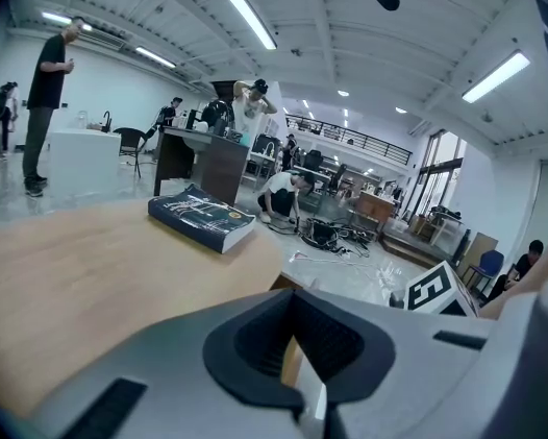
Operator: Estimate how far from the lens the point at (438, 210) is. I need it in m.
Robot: The depth is 2.434 meters.
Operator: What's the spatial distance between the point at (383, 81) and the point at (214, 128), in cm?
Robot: 317.4 centimeters or so.
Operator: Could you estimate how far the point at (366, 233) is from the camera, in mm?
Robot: I'd say 2517 millimeters.
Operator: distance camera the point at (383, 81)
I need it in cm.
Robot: 187.2 centimeters.
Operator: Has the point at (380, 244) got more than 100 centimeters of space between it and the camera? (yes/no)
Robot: Yes
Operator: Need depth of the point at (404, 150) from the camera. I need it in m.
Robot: About 3.811 meters.
